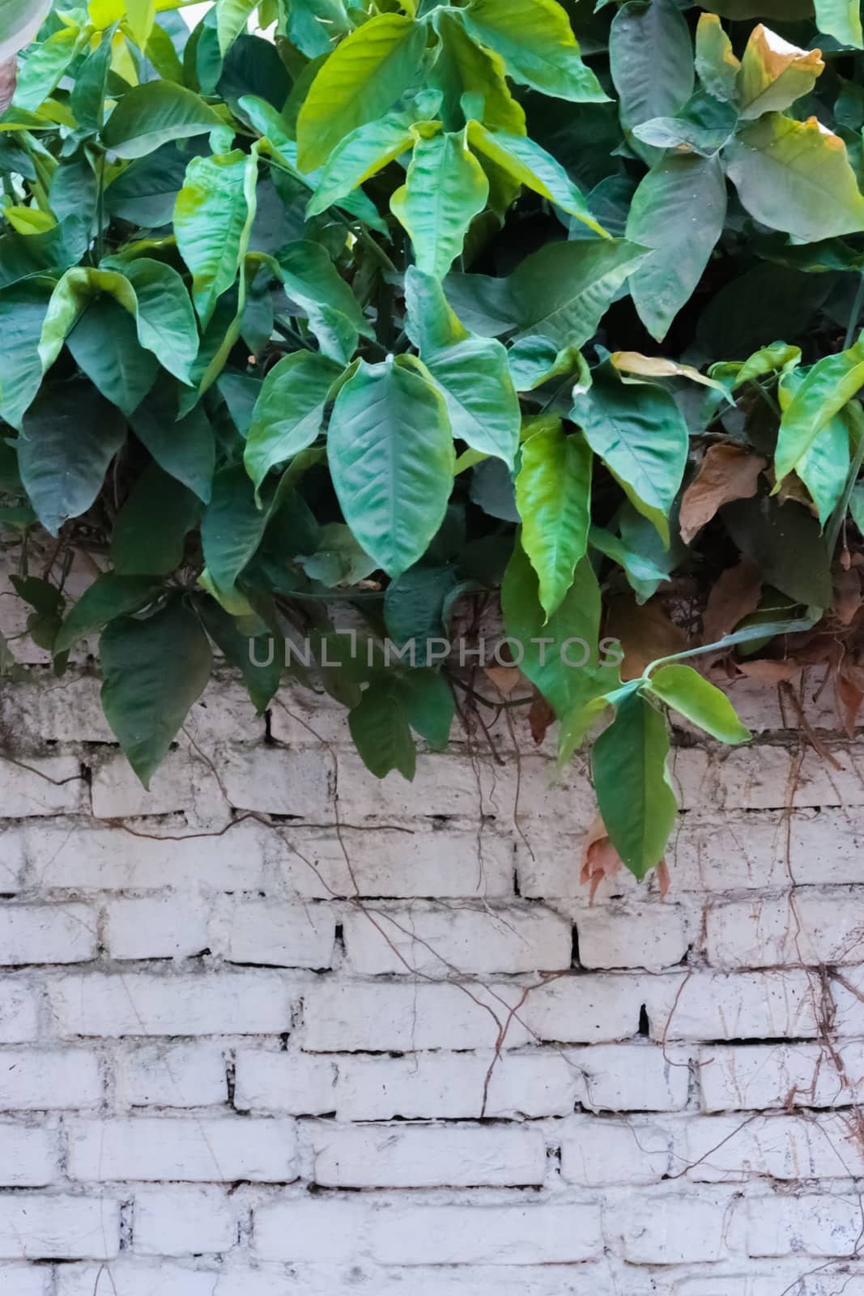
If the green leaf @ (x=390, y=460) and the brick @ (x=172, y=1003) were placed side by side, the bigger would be the brick.
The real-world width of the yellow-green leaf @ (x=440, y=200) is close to 0.07 meters.
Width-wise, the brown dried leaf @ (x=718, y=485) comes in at 0.05 meters.
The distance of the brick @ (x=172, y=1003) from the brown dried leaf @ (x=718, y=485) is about 0.81 meters.
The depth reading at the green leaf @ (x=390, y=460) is 0.95 meters.
